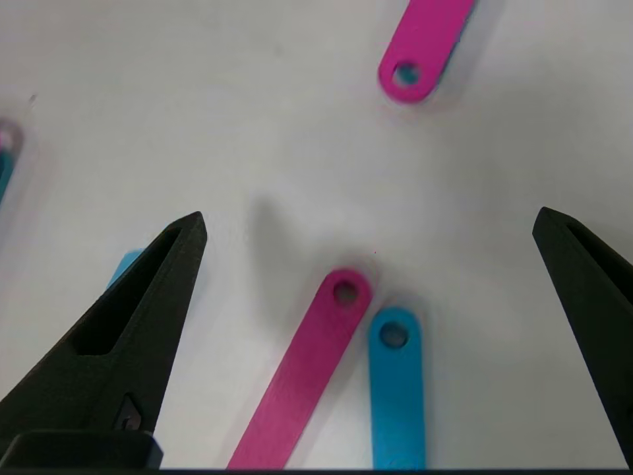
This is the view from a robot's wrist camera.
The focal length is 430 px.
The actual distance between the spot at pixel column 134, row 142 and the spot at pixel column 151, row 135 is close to 0.8 cm.
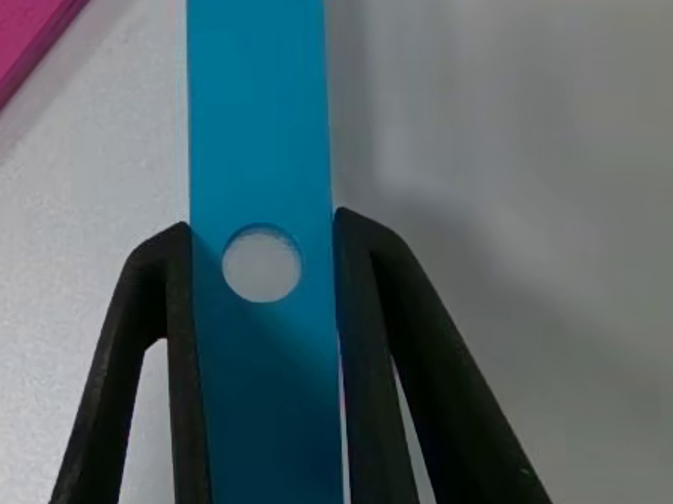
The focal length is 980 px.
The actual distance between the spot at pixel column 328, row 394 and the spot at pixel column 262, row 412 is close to 1.1 cm.
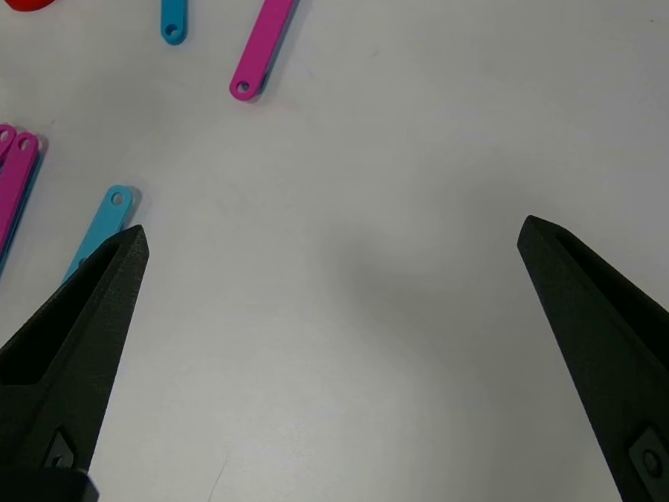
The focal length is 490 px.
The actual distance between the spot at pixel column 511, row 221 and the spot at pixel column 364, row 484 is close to 18.4 cm.
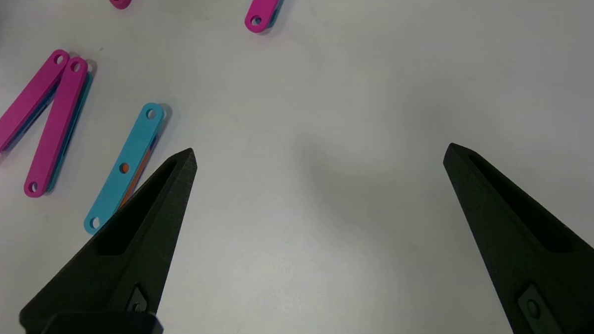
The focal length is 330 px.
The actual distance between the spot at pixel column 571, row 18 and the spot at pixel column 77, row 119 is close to 41.4 cm.
